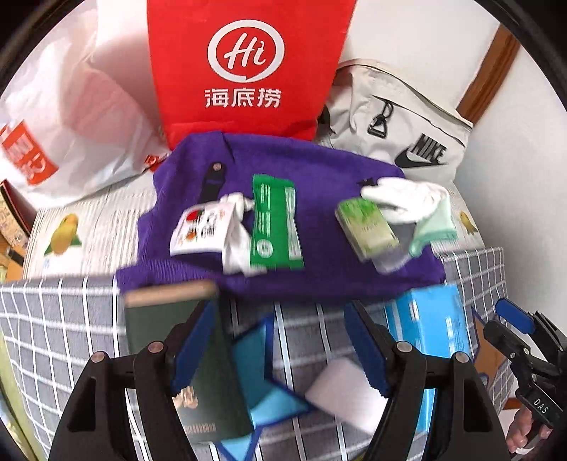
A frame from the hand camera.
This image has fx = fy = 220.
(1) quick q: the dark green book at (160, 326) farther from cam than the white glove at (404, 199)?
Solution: Nope.
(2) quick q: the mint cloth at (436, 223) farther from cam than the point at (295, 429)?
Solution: Yep.
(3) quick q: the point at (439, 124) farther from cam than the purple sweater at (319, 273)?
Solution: Yep.
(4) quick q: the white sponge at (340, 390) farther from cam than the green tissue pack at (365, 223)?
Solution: Nope.
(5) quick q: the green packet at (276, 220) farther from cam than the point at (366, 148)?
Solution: Nope.
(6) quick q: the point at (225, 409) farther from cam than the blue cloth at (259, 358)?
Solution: Nope.
